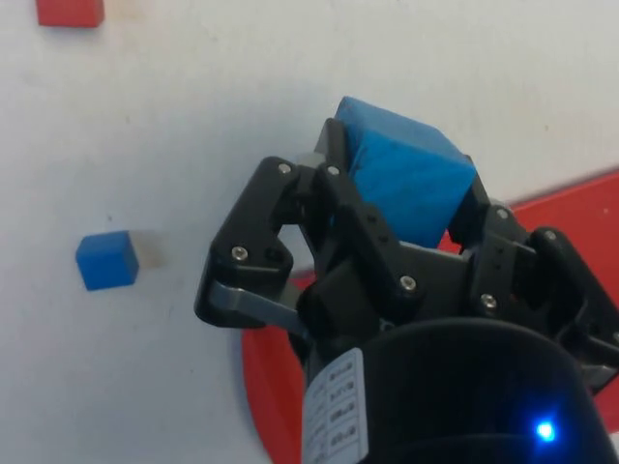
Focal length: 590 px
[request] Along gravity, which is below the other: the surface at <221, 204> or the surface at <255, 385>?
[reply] surface at <221, 204>
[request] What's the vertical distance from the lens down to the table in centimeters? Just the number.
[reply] 37.2
